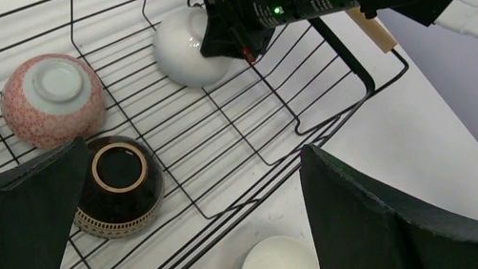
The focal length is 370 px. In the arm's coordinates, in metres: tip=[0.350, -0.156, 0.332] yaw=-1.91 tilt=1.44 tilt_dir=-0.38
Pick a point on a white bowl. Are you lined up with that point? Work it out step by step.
White bowl: at (180, 32)
Where the gripper would land if it went straight down: (107, 265)
Gap right in the picture ~ 0.043 m
Gap up in the picture ~ 0.278 m
Picture right, in the arm's axes = (cos(yaw), sin(yaw)) = (cos(-1.91), sin(-1.91)) = (-0.333, -0.943)
Picture up, in the arm's axes = (-sin(yaw), cos(yaw)) = (0.943, -0.333)
Move = gap right * picture right + gap up * picture up = 0.043 * (-0.333, -0.943) + 0.278 * (0.943, -0.333) = (0.248, -0.133) m
Goal = tip + move = (0.350, -0.156) + (0.248, -0.133) = (0.598, -0.289) m
Length of the move = sqrt(0.248**2 + (-0.133)**2) = 0.281 m
Lined up (within 0.02 m)? 0.281 >= 0.02, so no
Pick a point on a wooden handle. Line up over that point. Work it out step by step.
Wooden handle: at (372, 27)
Where the gripper would land if it went straight down: (107, 265)
Gap right in the picture ~ 0.248 m
Gap up in the picture ~ 0.252 m
Picture right, in the arm's axes = (cos(yaw), sin(yaw)) = (cos(-1.91), sin(-1.91)) = (-0.333, -0.943)
Picture up, in the arm's axes = (-sin(yaw), cos(yaw)) = (0.943, -0.333)
Move = gap right * picture right + gap up * picture up = 0.248 * (-0.333, -0.943) + 0.252 * (0.943, -0.333) = (0.155, -0.318) m
Goal = tip + move = (0.350, -0.156) + (0.155, -0.318) = (0.505, -0.474) m
Length of the move = sqrt(0.155**2 + (-0.318)**2) = 0.354 m
Lined up to begin with (within 0.02 m)? 0.354 >= 0.02, so no
